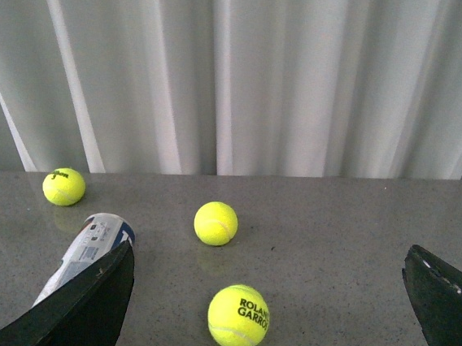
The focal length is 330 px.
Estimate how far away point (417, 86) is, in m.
0.60
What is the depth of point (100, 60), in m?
0.59
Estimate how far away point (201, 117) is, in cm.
67.5
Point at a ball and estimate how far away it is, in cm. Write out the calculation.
Location: (237, 311)
Endpoints: (210, 332), (266, 303)
Size in the image = √((266 − 210)² + (332 − 303)²) = 63 px
Real size ≈ 6.8 cm
Depth = focal length × real size / size in the image = 330 × 6.8 / 63 = 35.6 cm
